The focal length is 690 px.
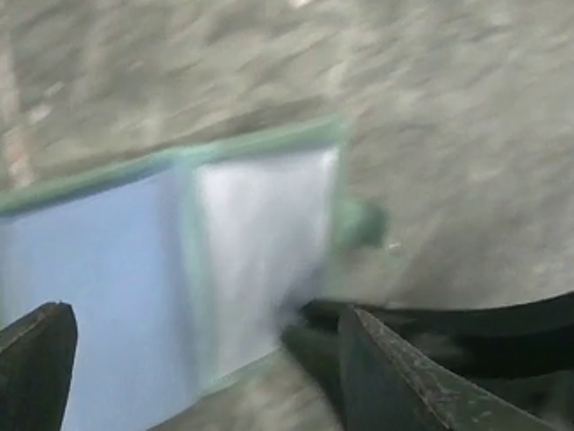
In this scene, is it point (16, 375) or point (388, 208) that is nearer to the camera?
point (16, 375)

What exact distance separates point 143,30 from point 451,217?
195mm

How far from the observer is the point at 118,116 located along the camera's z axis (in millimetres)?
229

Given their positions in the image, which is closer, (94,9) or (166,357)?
(94,9)

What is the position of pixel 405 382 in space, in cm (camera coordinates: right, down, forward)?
(1.7, 2.4, 10.2)

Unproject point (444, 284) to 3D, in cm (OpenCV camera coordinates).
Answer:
(8.2, 3.6, 36.8)

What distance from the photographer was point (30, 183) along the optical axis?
215mm

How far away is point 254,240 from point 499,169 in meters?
0.161

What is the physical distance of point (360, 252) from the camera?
1.052 feet

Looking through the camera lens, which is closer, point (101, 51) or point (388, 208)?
point (101, 51)

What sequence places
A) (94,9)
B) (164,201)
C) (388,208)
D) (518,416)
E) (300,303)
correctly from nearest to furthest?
(518,416), (94,9), (164,201), (300,303), (388,208)

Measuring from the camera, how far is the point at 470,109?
13.68 inches

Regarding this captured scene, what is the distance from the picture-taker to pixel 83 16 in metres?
0.214

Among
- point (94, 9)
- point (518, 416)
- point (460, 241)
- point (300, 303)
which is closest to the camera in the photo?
point (518, 416)

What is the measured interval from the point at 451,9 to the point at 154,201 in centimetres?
16.9

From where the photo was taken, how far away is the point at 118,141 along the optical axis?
231 mm

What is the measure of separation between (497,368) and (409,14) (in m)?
0.152

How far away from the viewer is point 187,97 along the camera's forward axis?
0.244 metres

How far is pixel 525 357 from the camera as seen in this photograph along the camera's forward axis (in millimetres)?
248

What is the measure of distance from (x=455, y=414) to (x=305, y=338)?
0.190 metres

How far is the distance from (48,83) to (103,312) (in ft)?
0.266

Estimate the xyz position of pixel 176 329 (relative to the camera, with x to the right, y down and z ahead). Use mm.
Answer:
(-42, 44, 262)

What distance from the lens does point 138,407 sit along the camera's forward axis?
25.7cm
